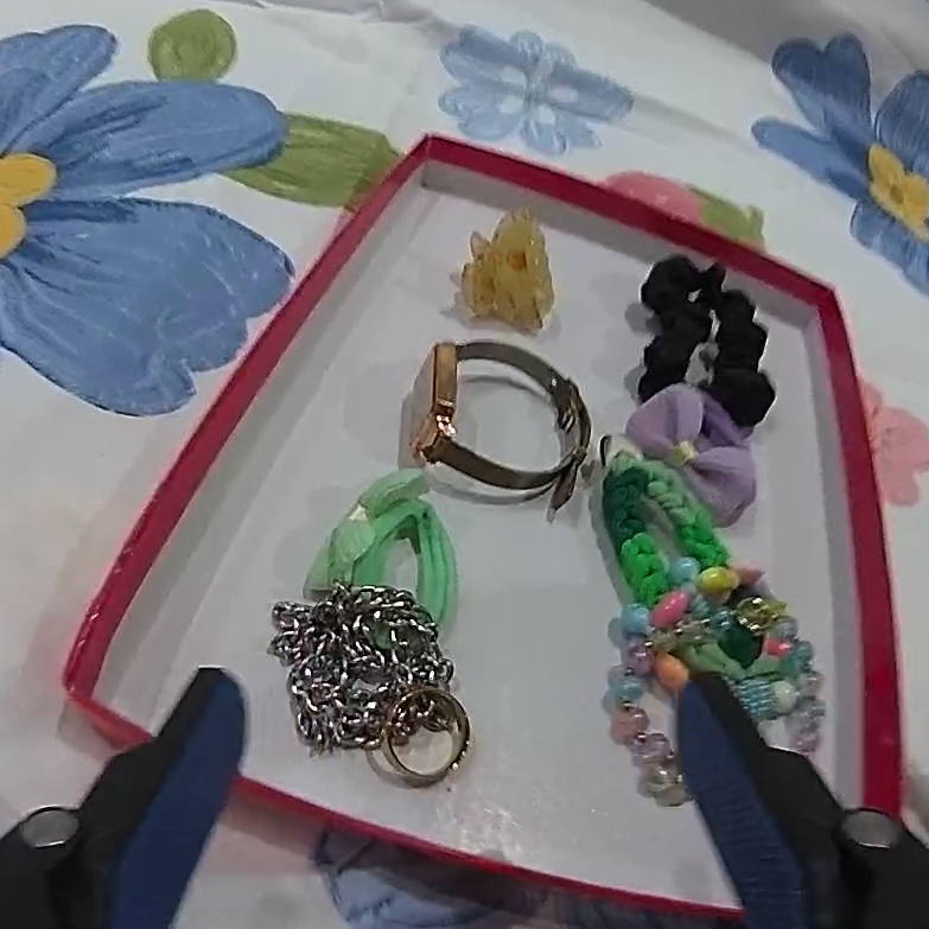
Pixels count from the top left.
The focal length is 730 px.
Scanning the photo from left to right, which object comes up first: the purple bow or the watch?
The watch.
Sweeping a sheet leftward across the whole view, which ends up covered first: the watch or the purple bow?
The purple bow.
